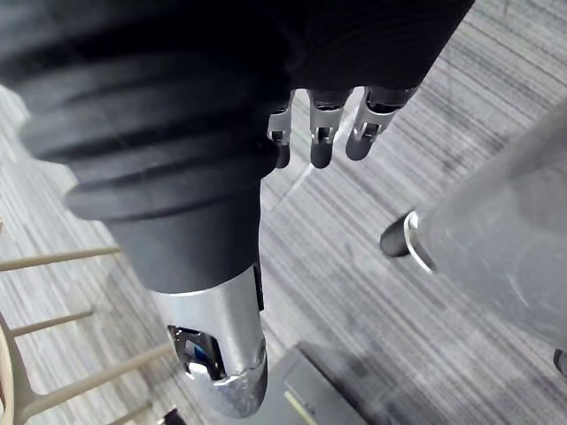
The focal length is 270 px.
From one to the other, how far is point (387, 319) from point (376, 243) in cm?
15.9

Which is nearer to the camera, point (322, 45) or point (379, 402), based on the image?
point (322, 45)

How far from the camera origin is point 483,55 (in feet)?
1.546

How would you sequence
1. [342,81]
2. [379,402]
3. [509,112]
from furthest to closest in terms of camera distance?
[379,402]
[509,112]
[342,81]

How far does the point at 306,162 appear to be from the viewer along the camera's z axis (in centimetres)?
62.5

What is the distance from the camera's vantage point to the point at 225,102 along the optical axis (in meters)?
0.050

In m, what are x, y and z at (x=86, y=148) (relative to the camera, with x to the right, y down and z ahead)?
(-0.033, -0.013, 0.047)

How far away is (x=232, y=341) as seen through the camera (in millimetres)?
68

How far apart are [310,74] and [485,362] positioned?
0.627m

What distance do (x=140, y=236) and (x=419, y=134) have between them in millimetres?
582

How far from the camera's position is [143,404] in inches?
35.83

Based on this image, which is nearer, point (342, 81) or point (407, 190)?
point (342, 81)

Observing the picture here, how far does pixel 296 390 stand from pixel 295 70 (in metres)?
0.587

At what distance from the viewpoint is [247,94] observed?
5.4cm

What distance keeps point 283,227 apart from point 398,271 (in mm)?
270

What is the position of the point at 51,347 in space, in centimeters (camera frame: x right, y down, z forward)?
(-96.4, 53.9, 114.7)

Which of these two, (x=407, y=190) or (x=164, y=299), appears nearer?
(x=164, y=299)

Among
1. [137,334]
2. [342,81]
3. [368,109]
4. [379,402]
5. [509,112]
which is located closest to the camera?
[342,81]

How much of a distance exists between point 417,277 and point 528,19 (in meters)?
0.485

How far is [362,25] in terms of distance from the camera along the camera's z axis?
0.064m

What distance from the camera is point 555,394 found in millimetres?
440

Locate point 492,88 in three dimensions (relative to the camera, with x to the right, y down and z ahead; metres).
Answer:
(0.379, -0.236, 0.467)

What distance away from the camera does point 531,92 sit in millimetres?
442
